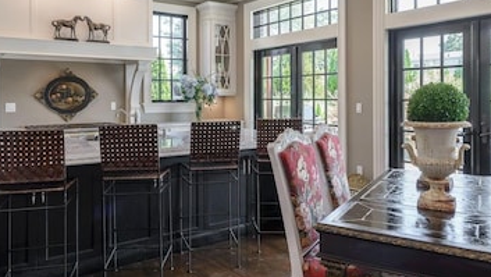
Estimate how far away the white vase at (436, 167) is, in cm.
184.8
